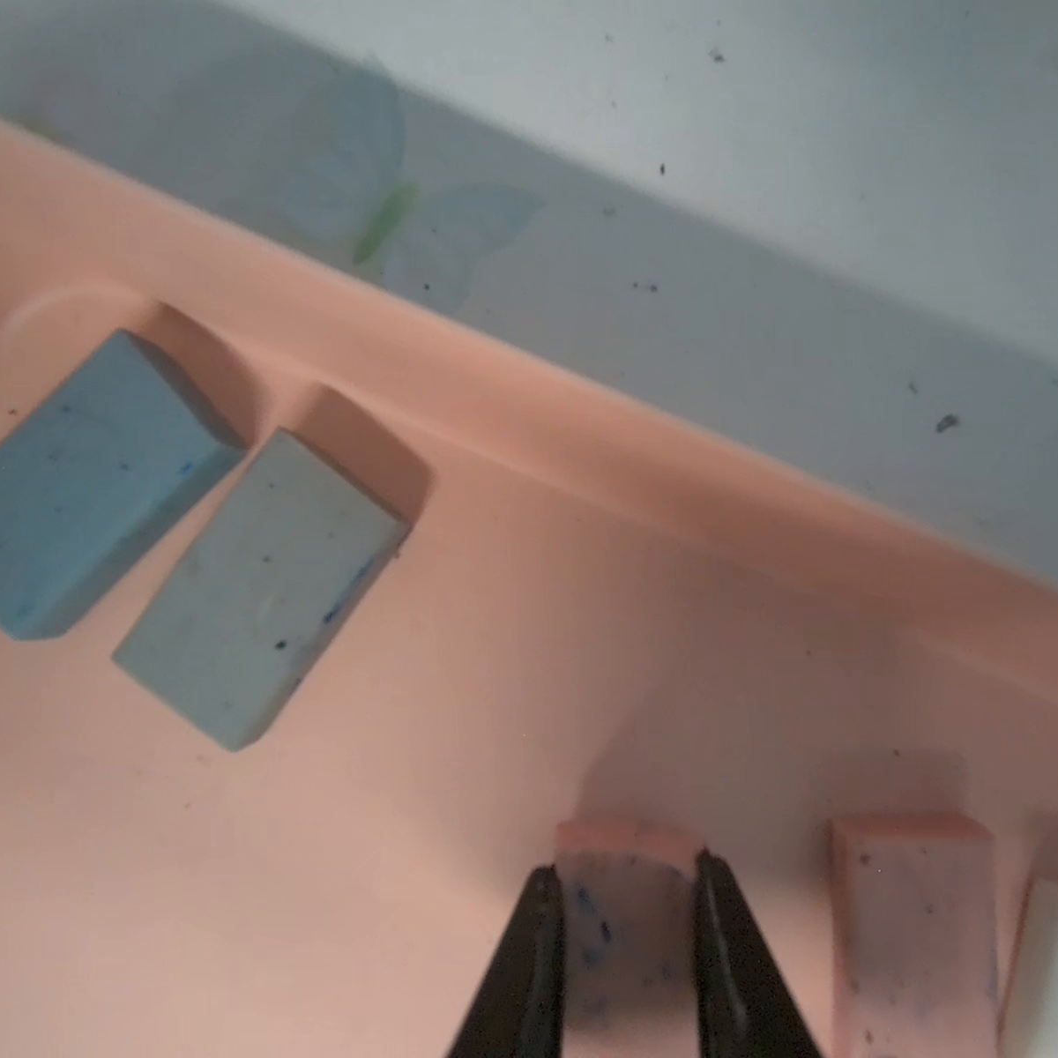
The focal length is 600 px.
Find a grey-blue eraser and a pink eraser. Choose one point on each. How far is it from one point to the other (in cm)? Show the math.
Grey-blue eraser: pixel (115, 457), depth ≈ 9.6 cm
Pink eraser: pixel (914, 865), depth ≈ 9.9 cm
Gap across the image ≈ 14.5 cm
Depth gap = 9.9 - 9.6 = 0.3 cm
Straight-line distance = sqrt(gap across the image^2 + depth gap^2) = sqrt(14.5^2 + 0.3^2) = 14.5 cm
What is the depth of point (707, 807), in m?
0.109
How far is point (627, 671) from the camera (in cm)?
10.8
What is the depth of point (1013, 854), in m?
0.109
